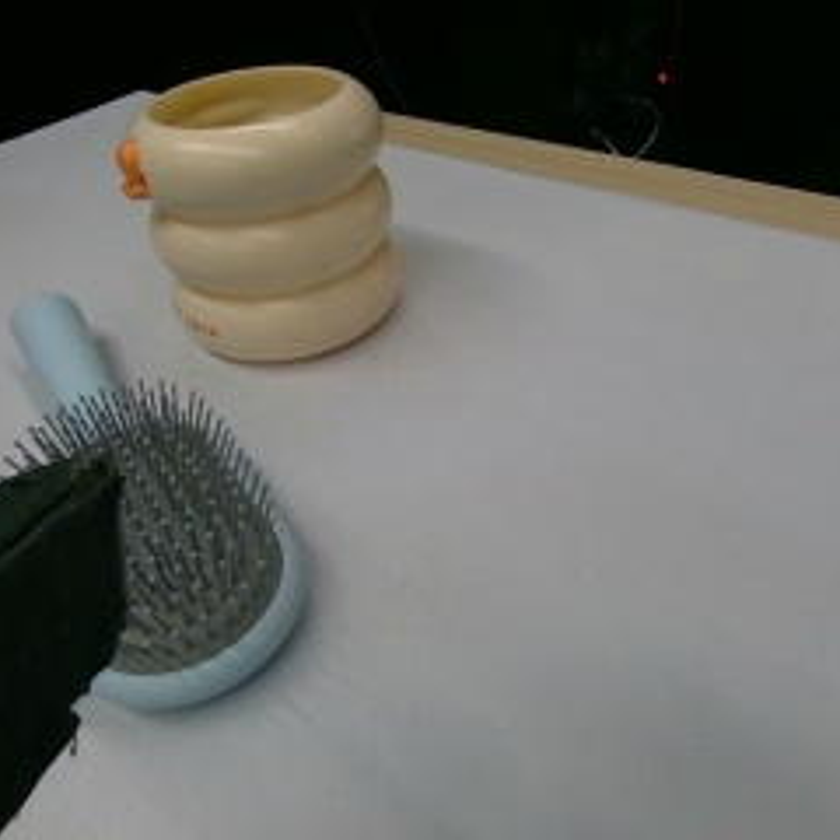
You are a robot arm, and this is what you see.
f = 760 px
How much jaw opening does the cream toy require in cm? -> 9.6 cm
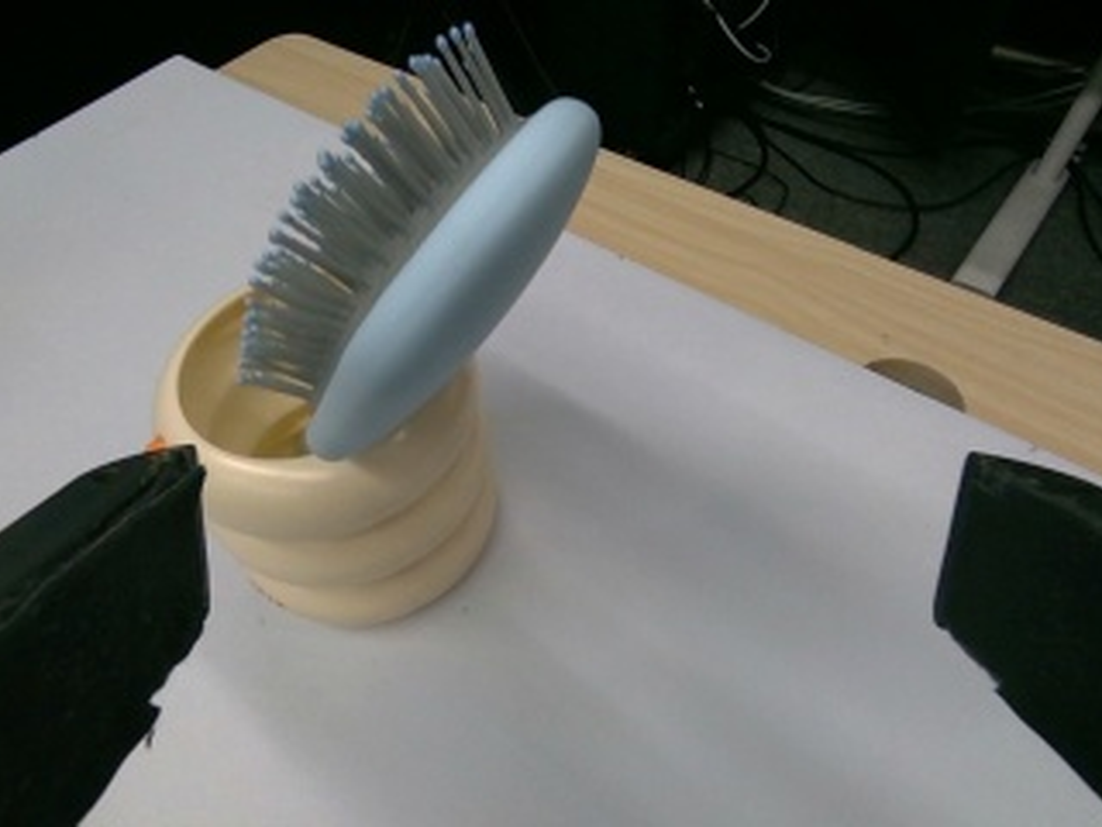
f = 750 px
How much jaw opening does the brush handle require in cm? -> 1.8 cm
